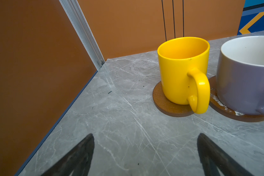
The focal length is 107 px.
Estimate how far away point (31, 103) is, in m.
0.26
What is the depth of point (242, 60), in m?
0.19
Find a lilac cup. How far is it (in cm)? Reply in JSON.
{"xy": [254, 78], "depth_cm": 12.9}
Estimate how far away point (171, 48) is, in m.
0.21
